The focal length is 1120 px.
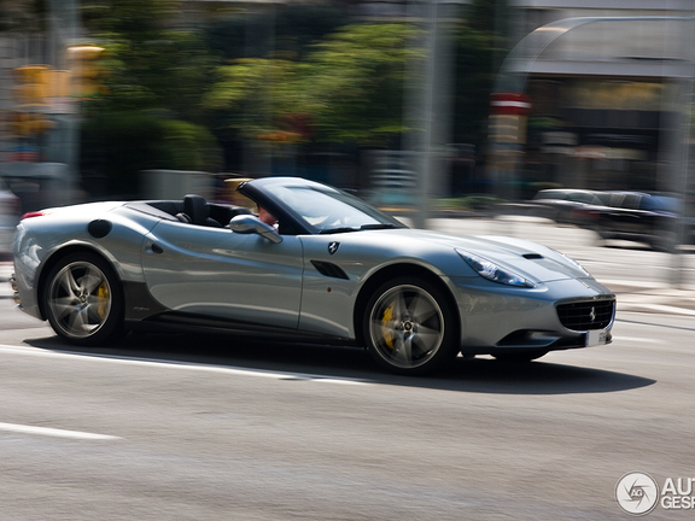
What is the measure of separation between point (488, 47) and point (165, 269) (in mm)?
54194

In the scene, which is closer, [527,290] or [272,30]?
[527,290]

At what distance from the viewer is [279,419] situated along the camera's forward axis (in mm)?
5778

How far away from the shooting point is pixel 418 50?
2255cm

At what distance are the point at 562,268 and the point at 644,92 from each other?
5265 cm

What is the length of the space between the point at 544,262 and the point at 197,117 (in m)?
48.6

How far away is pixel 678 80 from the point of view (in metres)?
15.3

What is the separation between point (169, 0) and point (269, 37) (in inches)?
856

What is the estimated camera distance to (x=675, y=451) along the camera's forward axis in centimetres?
519

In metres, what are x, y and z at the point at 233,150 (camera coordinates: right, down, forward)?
(-6.58, -6.37, 64.56)

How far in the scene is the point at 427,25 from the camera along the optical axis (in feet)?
52.4

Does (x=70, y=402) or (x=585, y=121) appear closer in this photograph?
(x=70, y=402)

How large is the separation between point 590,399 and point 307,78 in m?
51.0

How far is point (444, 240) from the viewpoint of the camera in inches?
284

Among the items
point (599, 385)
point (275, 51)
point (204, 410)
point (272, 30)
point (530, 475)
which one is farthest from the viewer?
point (275, 51)

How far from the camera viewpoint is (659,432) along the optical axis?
561 centimetres

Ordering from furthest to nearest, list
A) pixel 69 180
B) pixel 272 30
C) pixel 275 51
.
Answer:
pixel 275 51 → pixel 272 30 → pixel 69 180

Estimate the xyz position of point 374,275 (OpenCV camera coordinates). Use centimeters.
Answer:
(17, 10, 707)

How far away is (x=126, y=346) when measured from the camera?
8203 millimetres

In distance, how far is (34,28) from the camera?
3291 centimetres

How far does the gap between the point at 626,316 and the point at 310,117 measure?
1725 inches

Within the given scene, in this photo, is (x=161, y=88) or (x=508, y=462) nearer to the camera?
(x=508, y=462)

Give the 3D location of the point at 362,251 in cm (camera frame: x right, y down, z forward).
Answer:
(10, -6, 710)
